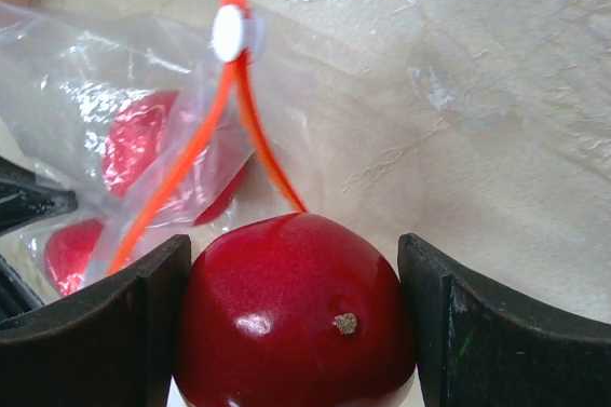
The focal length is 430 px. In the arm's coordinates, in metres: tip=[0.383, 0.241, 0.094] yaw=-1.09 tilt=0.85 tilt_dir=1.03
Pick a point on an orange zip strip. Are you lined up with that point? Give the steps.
Orange zip strip: pixel (238, 71)
Spot straight below the gripper: (295, 241)
Error right in the image ≈ -0.012 m
Error up in the image ≈ 0.058 m
Image right, in the arm's axes = (cos(yaw), sin(yaw)) = (cos(-1.09), sin(-1.09)) = (0.462, -0.887)
Image up, in the arm's axes = (-sin(yaw), cos(yaw)) = (0.887, 0.462)
Move = error right · image right + error up · image up = -0.012 · (0.462, -0.887) + 0.058 · (0.887, 0.462) = (0.046, 0.037) m
Goal = tip + move = (0.383, 0.241) + (0.046, 0.037) = (0.429, 0.278) m
Length of the move = √(0.046² + 0.037²) = 0.059 m
Lined up (within 0.02 m)? 0.059 ≥ 0.02, so no
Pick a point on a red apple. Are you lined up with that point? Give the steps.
Red apple: pixel (295, 353)
Spot straight below the gripper: (295, 241)
Error right in the image ≈ 0.028 m
Error up in the image ≈ -0.012 m
Image right, in the arm's axes = (cos(yaw), sin(yaw)) = (cos(-1.09), sin(-1.09)) = (0.462, -0.887)
Image up, in the arm's axes = (-sin(yaw), cos(yaw)) = (0.887, 0.462)
Move = error right · image right + error up · image up = 0.028 · (0.462, -0.887) + (-0.012) · (0.887, 0.462) = (0.002, -0.030) m
Goal = tip + move = (0.383, 0.241) + (0.002, -0.030) = (0.385, 0.211) m
Length of the move = √(0.002² + (-0.030)²) = 0.030 m
Lined up (within 0.02 m)? 0.030 ≥ 0.02, so no
